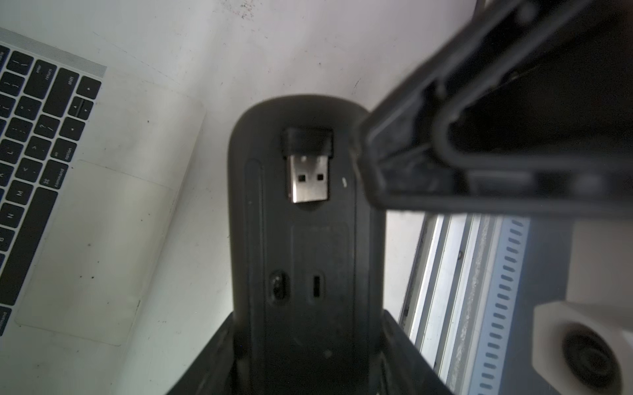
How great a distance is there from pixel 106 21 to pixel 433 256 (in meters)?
0.408

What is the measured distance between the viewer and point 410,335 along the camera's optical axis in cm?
24.8

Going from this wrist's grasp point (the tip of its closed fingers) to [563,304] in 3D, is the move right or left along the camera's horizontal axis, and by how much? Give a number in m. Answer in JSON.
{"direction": "right", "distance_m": 0.100}

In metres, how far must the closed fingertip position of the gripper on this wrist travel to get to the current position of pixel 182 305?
0.177

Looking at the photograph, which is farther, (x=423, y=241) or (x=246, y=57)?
(x=423, y=241)

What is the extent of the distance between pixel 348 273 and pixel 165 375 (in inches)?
9.50

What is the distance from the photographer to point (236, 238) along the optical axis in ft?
0.225

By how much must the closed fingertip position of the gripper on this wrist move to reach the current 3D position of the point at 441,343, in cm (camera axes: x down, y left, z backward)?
(10.9, -14.7, -15.8)

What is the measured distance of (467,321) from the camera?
259 mm

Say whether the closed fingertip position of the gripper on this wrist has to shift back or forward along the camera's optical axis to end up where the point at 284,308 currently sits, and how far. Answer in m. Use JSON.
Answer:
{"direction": "back", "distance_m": 0.027}

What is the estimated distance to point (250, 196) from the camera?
0.066 meters

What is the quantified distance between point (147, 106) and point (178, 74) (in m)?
0.043

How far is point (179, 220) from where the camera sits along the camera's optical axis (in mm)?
215

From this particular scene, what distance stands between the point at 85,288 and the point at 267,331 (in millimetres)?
224

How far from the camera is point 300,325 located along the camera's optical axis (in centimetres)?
7.0

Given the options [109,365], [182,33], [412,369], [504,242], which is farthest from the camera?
[504,242]

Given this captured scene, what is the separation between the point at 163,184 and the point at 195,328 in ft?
0.432

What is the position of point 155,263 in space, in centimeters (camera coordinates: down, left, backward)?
(6.0, 14.6, -20.6)

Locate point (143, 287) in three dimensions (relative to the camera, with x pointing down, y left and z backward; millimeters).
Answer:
(78, 153, -200)

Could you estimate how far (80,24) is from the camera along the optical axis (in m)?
0.209

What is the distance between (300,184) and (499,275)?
32.2 centimetres

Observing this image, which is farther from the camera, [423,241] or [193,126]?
[423,241]

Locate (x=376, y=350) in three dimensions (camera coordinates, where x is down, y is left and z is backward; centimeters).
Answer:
(4.9, -2.1, -7.5)

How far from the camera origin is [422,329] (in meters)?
0.251

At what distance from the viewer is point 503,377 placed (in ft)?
0.862

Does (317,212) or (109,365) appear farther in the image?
(109,365)

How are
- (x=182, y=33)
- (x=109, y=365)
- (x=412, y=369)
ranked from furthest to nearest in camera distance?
(x=182, y=33)
(x=109, y=365)
(x=412, y=369)
